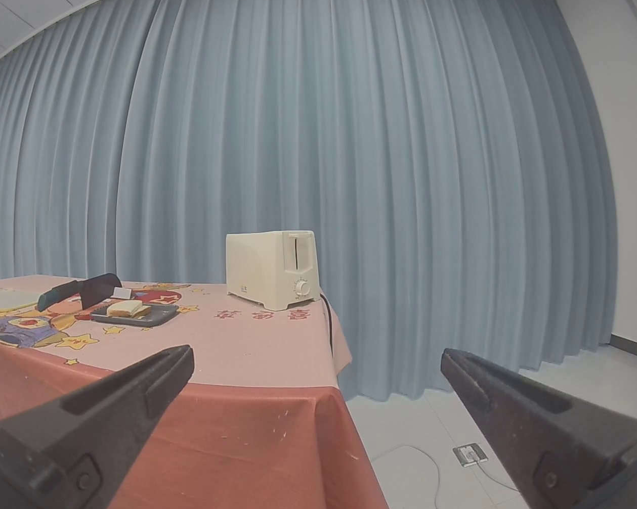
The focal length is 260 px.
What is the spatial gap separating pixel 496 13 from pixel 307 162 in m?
1.751

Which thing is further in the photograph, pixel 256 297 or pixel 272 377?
pixel 256 297

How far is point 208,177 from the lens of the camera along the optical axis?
1261 mm

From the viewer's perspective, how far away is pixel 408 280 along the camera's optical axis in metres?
1.297

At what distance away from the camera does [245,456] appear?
23.6 cm

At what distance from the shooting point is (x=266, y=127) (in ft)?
4.047

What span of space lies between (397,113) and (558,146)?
1093 mm

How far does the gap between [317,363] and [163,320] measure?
301 mm

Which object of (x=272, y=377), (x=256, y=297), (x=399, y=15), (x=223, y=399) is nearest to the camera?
(x=223, y=399)

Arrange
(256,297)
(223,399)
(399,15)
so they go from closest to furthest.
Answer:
(223,399) → (256,297) → (399,15)

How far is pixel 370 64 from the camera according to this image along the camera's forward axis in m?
1.192

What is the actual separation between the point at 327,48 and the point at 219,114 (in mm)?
709

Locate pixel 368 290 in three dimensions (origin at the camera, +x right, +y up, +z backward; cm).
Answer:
(24.7, -18.3, -130.5)

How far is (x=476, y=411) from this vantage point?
8.2 cm

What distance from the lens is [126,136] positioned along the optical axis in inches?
47.65

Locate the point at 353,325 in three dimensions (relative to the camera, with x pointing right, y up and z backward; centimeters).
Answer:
(17.6, -35.8, -131.5)

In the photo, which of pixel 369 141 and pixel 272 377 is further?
pixel 369 141

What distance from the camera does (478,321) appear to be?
4.283 ft

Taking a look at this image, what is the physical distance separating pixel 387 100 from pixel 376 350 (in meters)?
1.306

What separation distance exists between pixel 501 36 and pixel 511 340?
1930 mm

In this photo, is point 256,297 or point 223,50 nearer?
point 256,297

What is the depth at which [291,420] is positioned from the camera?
0.236 m

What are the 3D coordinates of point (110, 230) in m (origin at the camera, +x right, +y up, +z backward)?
(-1.185, 0.106, -1.263)
